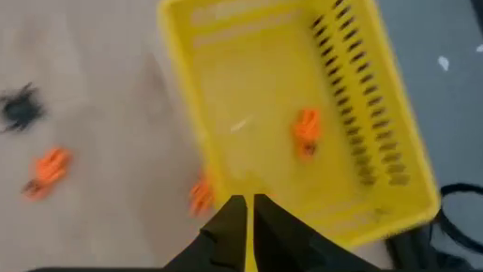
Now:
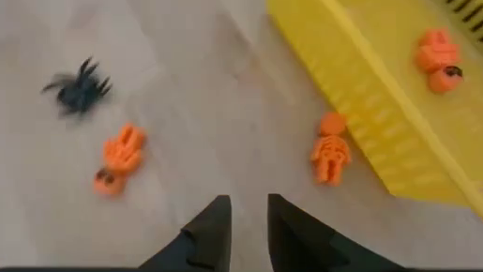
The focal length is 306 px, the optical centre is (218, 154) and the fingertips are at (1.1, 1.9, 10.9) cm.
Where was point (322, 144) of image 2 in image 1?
[198, 186]
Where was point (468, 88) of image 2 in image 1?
[320, 162]
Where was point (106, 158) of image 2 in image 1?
[36, 172]
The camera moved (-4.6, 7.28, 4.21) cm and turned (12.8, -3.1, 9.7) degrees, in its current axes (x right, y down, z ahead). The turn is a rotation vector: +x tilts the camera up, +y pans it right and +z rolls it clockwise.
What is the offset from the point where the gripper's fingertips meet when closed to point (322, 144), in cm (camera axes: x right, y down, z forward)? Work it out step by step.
Same point in image 1: (198, 186)
Lens distortion: small
With the camera's turn undone = (198, 186) rotated by (-12.8, 3.1, -9.7) degrees = (226, 259)
Shift in y = 259 - 144 = 115 px
Pixels from centre = 259 - 154 = 105 px
Depth = (focal length * move down - pixels from centre * move ahead) / shift = (306 * 7.28 - 105 * 4.21) / 115 = (2227.68 - 442.05) / 115 = 1785.63 / 115 = 15.5 cm
Right of the camera = (x - centre x) * depth / focal length = (322 - 218) * 15.5 / 306 = 5.3 cm
Down from the camera = (y - centre y) * depth / focal length = (144 - 154) * 15.5 / 306 = -0.5 cm
From the fingertips = (right, down, depth) - fingertips = (5.3, -0.5, 15.5) - (1.1, 1.9, 10.9) = (4.2, -2.4, 4.6) cm
Would the fingertips close on that exact spot? no
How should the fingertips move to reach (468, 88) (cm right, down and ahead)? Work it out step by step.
Same point in image 1: (320, 162)
Lens distortion: small
With the camera's turn undone = (320, 162) rotated by (-12.8, 3.1, -9.7) degrees = (347, 213)
Shift in y = 213 - 88 = 125 px
Pixels from centre = 213 - 154 = 59 px
Depth = (focal length * move down - pixels from centre * move ahead) / shift = (306 * 7.28 - 59 * 4.21) / 125 = (2227.68 - 248.39) / 125 = 1979.29 / 125 = 15.8 cm
Right of the camera ~ 13.1 cm
Down from the camera ~ -3.4 cm
From the fingertips = (right, down, depth) - fingertips = (13.1, -3.4, 15.8) - (1.1, 1.9, 10.9) = (12.0, -5.3, 4.9) cm
Would the fingertips close on that exact spot? no
